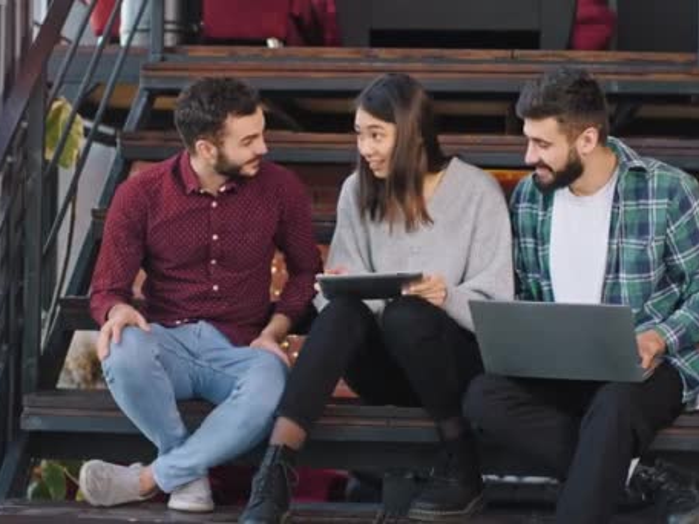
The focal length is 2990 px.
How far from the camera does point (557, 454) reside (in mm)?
5272

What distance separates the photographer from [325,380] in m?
5.40

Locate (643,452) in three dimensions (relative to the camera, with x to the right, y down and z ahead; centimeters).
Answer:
(52, 34, 525)

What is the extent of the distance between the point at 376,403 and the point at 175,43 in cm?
268

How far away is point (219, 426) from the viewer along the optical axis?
5471mm

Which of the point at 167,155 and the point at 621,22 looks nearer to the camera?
the point at 167,155

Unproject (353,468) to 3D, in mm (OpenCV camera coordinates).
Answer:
(7, 397, 5755)

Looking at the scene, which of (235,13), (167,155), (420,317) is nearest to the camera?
(420,317)

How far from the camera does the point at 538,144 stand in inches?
223

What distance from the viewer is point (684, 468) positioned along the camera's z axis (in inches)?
221

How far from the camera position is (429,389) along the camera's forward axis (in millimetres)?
5484

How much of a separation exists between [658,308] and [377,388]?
1.94 ft

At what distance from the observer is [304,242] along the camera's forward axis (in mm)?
6128

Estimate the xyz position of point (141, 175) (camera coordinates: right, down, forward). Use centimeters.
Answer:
(-42, -18, 608)

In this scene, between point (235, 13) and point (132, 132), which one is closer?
point (132, 132)

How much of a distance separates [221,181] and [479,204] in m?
0.55

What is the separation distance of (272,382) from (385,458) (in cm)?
31

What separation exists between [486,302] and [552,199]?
695 millimetres

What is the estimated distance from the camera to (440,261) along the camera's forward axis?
587 centimetres

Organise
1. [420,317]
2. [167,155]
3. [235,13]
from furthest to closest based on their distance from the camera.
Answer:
[235,13] → [167,155] → [420,317]

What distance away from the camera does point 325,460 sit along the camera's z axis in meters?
5.73

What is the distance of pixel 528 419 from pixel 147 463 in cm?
103
